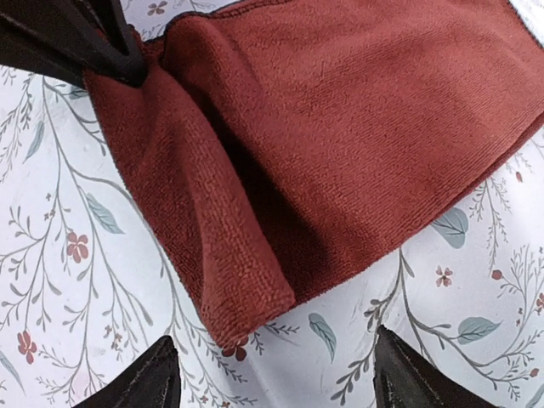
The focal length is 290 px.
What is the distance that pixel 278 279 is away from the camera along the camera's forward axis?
8.0cm

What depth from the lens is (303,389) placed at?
4.32 inches

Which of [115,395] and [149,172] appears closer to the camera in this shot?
[115,395]

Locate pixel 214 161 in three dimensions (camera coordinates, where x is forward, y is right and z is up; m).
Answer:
(0.092, -0.019, 0.013)

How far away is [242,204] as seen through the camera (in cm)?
8.8

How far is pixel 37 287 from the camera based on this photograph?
113 mm

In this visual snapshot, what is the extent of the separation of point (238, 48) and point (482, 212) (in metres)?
0.151

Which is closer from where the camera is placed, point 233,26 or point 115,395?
point 115,395

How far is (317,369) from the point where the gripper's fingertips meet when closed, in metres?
0.033

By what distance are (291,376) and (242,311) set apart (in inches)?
2.26

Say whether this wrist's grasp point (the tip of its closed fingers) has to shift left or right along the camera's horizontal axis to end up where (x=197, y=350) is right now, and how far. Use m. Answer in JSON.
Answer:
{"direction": "left", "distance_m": 0.034}

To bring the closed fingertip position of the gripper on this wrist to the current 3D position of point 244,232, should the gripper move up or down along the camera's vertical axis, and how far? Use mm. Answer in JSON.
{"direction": "up", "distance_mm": 43}

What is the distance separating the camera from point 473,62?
0.445ft

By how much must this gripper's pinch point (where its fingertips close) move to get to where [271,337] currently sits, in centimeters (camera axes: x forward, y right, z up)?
(2.1, -0.2, -0.5)

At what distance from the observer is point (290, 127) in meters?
0.121

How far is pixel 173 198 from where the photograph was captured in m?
0.100

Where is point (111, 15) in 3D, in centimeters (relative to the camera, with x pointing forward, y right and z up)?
(10.0, -7.4, 8.6)

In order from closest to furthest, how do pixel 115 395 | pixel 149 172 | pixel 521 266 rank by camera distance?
pixel 115 395
pixel 149 172
pixel 521 266

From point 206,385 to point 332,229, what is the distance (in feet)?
0.291

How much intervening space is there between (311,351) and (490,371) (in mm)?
109

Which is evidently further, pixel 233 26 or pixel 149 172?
pixel 233 26

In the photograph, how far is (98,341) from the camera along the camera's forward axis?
4.35 inches

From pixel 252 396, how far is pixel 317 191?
0.311ft

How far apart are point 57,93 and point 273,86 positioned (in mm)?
131

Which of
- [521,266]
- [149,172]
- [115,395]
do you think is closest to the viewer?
[115,395]

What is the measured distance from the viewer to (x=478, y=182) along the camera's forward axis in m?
0.125

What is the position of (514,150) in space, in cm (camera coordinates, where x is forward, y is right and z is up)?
(13.0, 14.4, 3.1)
